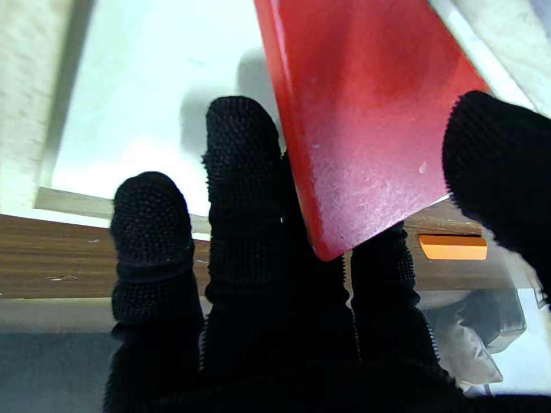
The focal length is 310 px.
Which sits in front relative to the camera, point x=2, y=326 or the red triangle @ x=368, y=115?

the red triangle @ x=368, y=115

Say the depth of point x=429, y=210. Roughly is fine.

~7 in

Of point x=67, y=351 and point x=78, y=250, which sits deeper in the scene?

point x=67, y=351

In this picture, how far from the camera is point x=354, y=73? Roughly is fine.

~3 in

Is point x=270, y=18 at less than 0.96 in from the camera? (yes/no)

no

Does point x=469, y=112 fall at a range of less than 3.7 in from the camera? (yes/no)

yes

